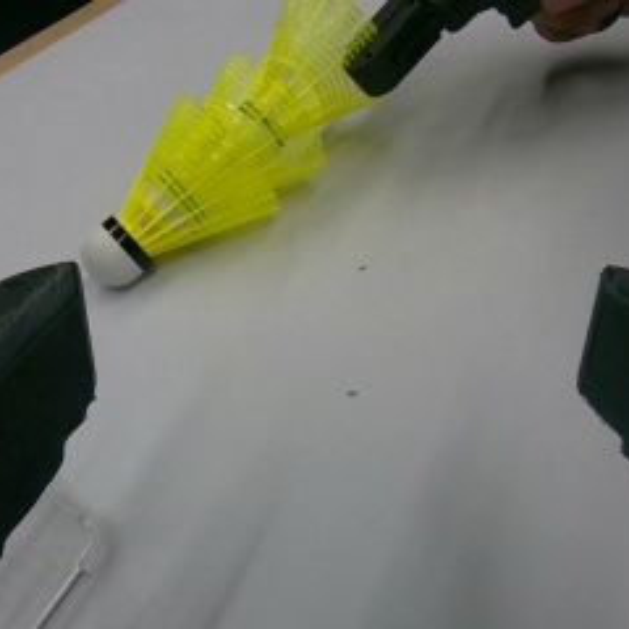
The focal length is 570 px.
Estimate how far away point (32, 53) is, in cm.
49.9
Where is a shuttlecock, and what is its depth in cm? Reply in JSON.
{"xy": [239, 142], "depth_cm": 24.3}
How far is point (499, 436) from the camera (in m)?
0.175
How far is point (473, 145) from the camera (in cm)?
28.6
